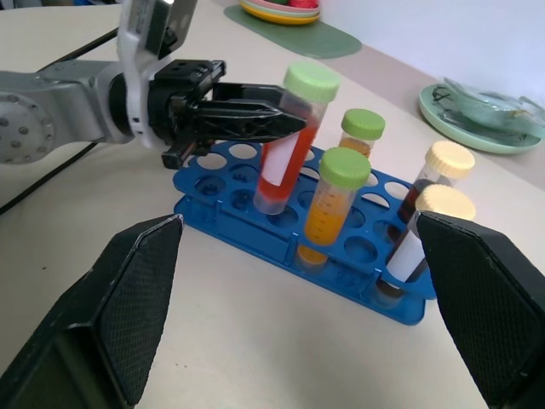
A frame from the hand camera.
In the real world, how wide is the cream cap near (447, 157)?
a. 0.032 m
b. 0.047 m
Answer:
a.
How much jaw opening does the green cap near (345, 168) require?
a. 0.082 m
b. 0.033 m
c. 0.129 m
d. 0.052 m
Answer:
b.
What's the distance between the cream cap near (447, 157) and the green cap near (345, 168)?
a. 0.030 m
b. 0.151 m
c. 0.088 m
d. 0.051 m
Answer:
c.
Compute the depth of the cream cap near (447, 157) in camera coordinates.
a. 0.538 m
b. 0.252 m
c. 1.150 m
Answer:
b.
